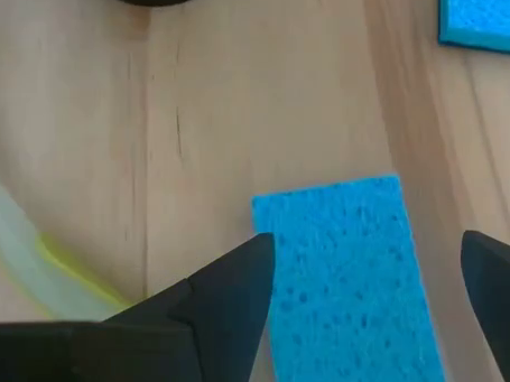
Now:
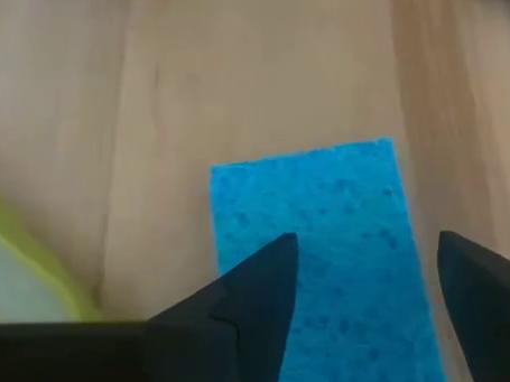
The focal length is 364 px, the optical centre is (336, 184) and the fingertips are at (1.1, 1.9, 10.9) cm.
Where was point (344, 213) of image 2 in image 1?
[362, 234]
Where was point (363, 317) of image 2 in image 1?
[379, 315]
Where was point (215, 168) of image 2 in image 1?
[257, 198]
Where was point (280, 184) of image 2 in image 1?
[311, 210]
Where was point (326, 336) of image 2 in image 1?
[350, 330]
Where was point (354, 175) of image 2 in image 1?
[369, 204]
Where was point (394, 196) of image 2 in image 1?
[400, 221]
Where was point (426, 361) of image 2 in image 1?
[426, 346]
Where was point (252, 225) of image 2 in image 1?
[289, 243]
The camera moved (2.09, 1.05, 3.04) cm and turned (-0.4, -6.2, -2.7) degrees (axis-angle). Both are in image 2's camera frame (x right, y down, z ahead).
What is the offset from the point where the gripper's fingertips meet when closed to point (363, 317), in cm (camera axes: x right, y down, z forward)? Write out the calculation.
In image 1: (379, 315)
Lens distortion: small
Corrected for the turn = (379, 315) rotated by (0.4, 6.2, 2.7) degrees = (413, 317)
Disparity in x = 413 - 363 = 50 px
Pixels from centre = 413 - 336 = 77 px
Depth = (focal length * move right - pixels from centre * move ahead) / disparity = (364 * 2.09 - 77 * 3.04) / 50 = (760.76 - 234.08) / 50 = 526.68 / 50 = 10.5 cm
Right of the camera = (x - centre x) * depth / focal length = (363 - 336) * 10.5 / 364 = 0.8 cm
Down from the camera = (y - centre y) * depth / focal length = (317 - 184) * 10.5 / 364 = 3.8 cm
Offset = (right, down, depth) - fingertips = (0.8, 3.8, 10.5) - (1.1, 1.9, 10.9) = (-0.3, 1.9, -0.4) cm
If I closed now, would that point be between the fingertips? maybe
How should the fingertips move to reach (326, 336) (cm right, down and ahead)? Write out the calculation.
In image 1: (350, 330)
Lens distortion: small
Corrected for the turn = (350, 330) rotated by (0.4, 6.2, 2.7) degrees = (383, 330)
Disparity in x = 383 - 326 = 57 px
Pixels from centre = 383 - 336 = 47 px
Depth = (focal length * move right - pixels from centre * move ahead) / disparity = (364 * 2.09 - 47 * 3.04) / 57 = (760.76 - 142.88) / 57 = 617.88 / 57 = 10.8 cm
Right of the camera = (x - centre x) * depth / focal length = (326 - 336) * 10.8 / 364 = -0.3 cm
Down from the camera = (y - centre y) * depth / focal length = (336 - 184) * 10.8 / 364 = 4.5 cm
Offset = (right, down, depth) - fingertips = (-0.3, 4.5, 10.8) - (1.1, 1.9, 10.9) = (-1.4, 2.6, -0.1) cm
If I closed now, would that point be between the fingertips? no
